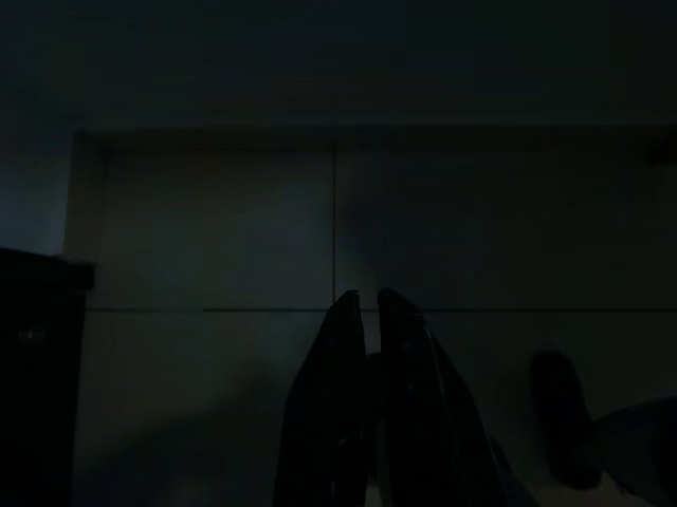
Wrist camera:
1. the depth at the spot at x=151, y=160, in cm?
76.0 cm.
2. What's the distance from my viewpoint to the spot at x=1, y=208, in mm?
540 mm.
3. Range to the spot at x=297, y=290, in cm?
69.8 cm.
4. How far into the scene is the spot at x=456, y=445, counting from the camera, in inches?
2.6 in.
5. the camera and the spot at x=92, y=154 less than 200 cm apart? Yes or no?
Yes.
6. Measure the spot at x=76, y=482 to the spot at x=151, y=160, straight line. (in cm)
54.4 cm.
